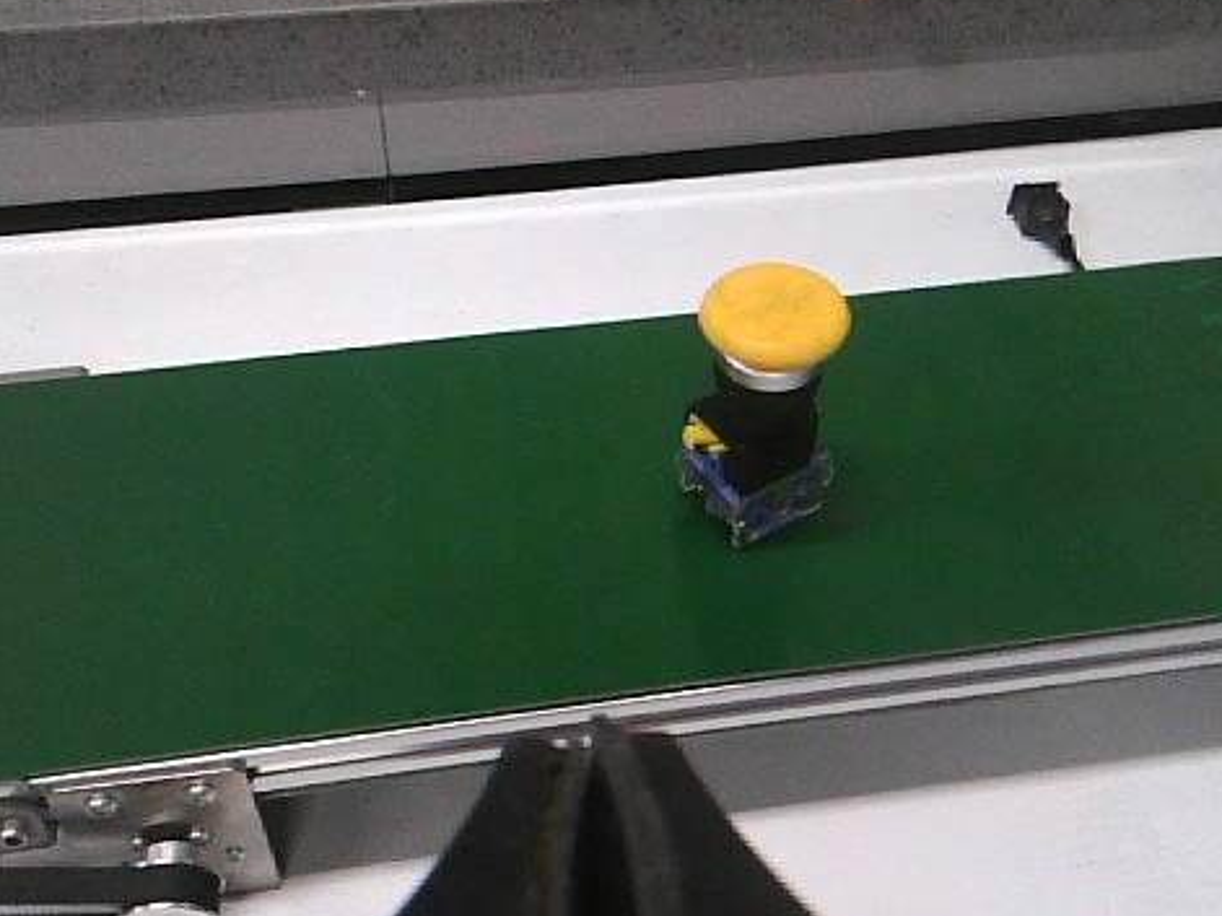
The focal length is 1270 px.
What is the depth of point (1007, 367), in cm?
41.5
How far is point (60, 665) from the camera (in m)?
0.342
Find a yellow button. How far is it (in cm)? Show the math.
Location: (777, 317)
Edge pixels: (699, 316), (852, 316)
Span in the image = 852 - 699 = 153 px
True span: about 3.8 cm
Depth = focal length * true span / span in the image = 1270 * 3.8 / 153 = 31.5 cm
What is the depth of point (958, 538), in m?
0.368
